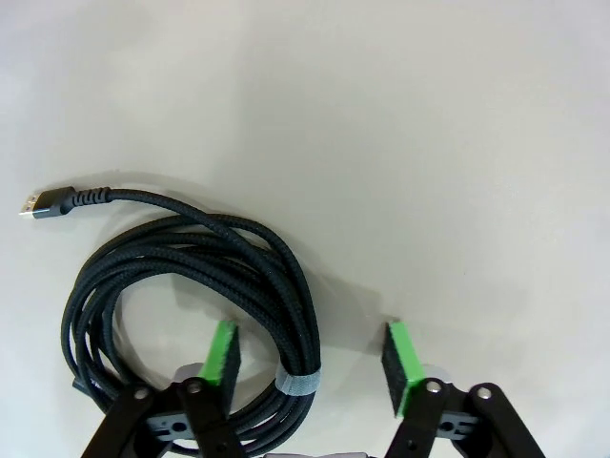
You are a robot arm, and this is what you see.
Let me know the depth of the coil at 297,367. Give it in inches.
5.4 inches

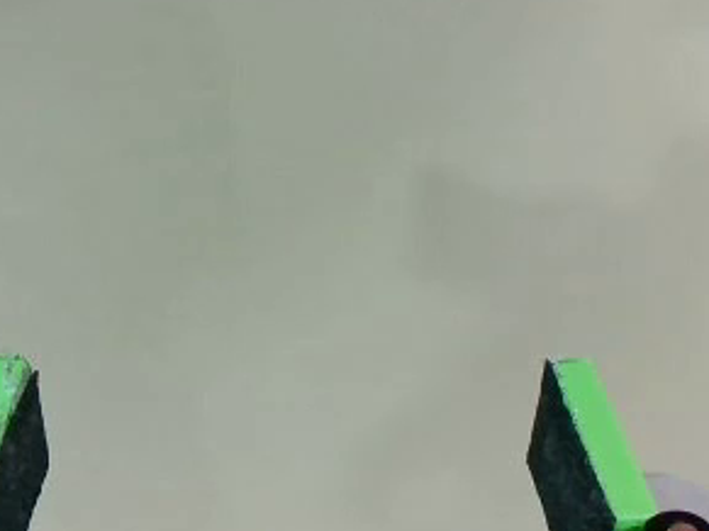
Let me know the depth of pixel 242,476. Give it in inches.
13.6 inches

